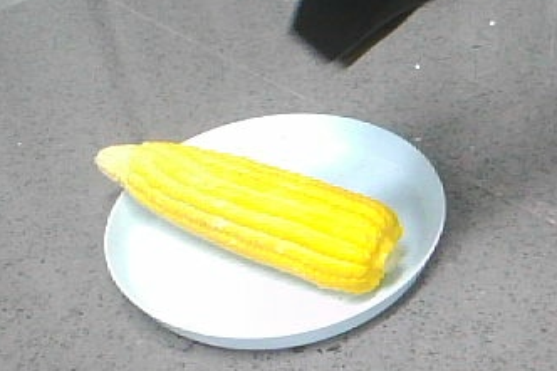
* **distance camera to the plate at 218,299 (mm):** 418
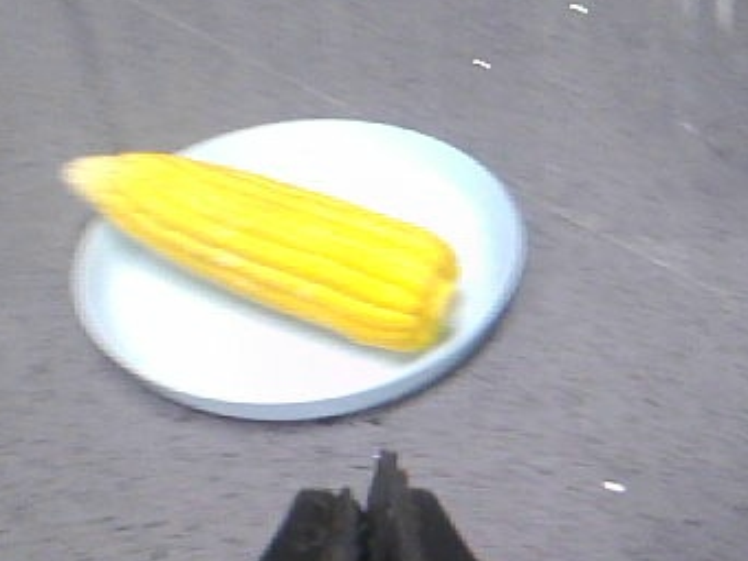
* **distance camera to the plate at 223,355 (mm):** 423
